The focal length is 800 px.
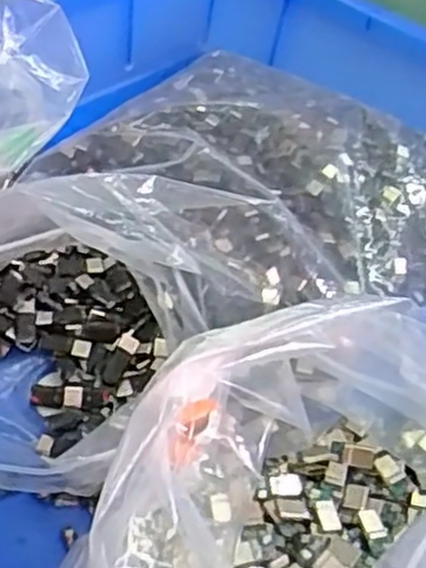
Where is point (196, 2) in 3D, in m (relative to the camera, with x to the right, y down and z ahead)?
(-0.011, -0.187, 0.521)

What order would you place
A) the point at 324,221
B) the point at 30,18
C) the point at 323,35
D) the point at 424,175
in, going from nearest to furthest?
the point at 30,18, the point at 324,221, the point at 424,175, the point at 323,35

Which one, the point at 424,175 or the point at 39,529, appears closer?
the point at 39,529

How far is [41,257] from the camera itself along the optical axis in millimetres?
363

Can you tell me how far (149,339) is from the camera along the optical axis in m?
0.336

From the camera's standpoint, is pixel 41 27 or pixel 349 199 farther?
pixel 349 199

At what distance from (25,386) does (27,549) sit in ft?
0.219

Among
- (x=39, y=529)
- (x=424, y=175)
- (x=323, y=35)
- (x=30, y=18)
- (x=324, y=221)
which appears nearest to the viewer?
(x=39, y=529)

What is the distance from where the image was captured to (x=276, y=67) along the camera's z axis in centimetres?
48.6

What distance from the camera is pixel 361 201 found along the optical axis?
39.2cm

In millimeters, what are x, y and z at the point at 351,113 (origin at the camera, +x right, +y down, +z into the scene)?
(74, -93, 437)

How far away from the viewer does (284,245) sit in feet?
1.197

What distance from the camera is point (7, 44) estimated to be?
13.46 inches

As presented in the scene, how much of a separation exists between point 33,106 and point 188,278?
0.346 feet

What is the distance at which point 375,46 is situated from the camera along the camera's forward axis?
0.457m

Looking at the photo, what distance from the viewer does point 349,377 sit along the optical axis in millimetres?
309

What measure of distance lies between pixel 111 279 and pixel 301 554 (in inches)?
5.84

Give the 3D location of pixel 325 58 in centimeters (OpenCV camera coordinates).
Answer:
(6.6, -13.3, 47.2)

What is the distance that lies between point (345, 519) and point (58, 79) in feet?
0.680

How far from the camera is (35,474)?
27.3cm

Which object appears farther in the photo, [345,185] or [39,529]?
[345,185]

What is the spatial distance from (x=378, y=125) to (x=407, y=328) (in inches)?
7.20

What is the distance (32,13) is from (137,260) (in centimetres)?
12.1
